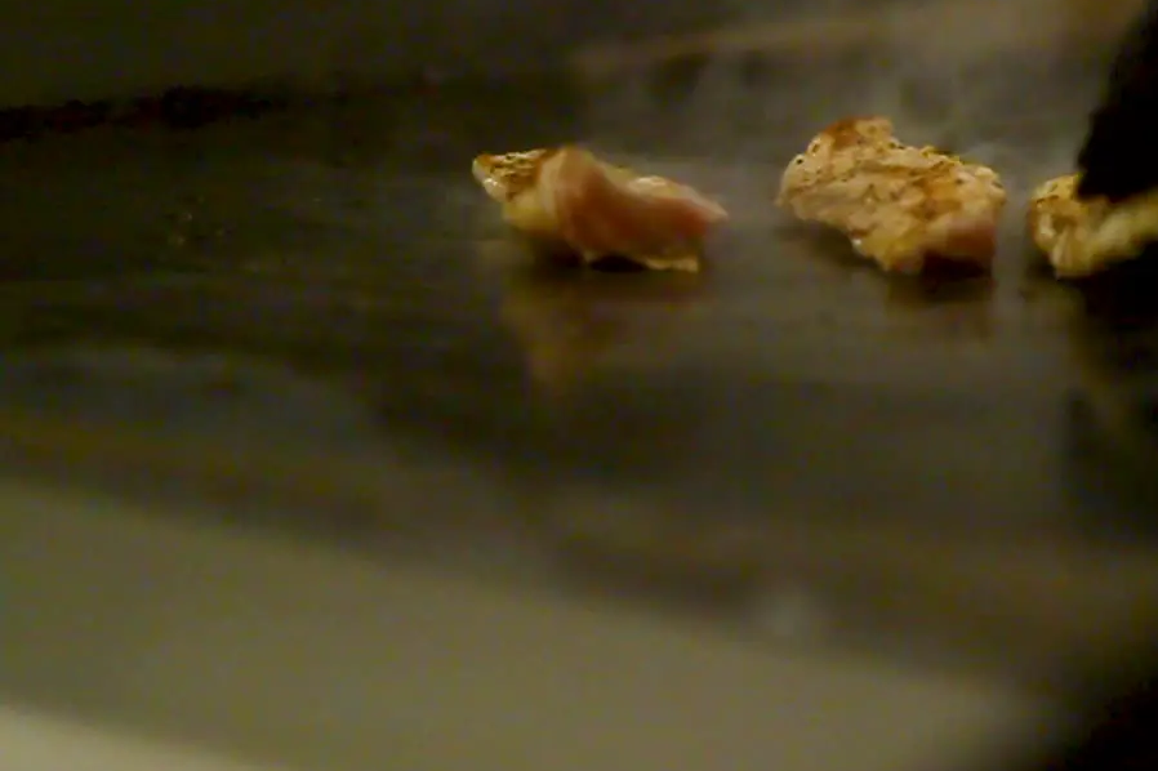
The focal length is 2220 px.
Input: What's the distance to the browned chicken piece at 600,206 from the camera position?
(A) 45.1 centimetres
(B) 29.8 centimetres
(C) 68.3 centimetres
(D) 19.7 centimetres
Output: A
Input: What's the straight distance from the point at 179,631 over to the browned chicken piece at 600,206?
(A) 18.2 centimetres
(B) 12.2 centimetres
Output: A
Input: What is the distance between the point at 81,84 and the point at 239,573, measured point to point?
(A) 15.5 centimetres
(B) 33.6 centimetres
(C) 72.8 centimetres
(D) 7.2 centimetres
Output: B
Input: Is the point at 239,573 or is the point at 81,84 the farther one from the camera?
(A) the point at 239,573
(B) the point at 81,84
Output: B
